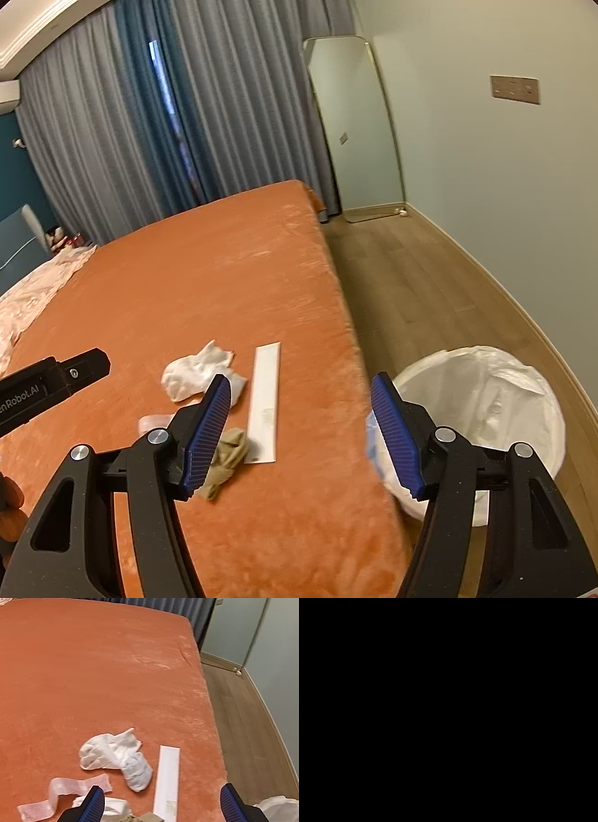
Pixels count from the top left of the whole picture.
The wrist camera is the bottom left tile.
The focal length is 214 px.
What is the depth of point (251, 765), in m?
1.20
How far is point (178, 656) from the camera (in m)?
0.84
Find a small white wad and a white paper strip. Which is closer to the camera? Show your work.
Small white wad: at (115, 807), depth ≈ 31.1 cm
White paper strip: at (167, 793), depth ≈ 40.2 cm
Depths: 31.1 < 40.2
Answer: small white wad
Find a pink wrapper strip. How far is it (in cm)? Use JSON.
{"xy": [56, 795], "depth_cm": 31.4}
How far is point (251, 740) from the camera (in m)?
1.36
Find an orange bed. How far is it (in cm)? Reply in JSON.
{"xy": [21, 700], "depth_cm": 48.3}
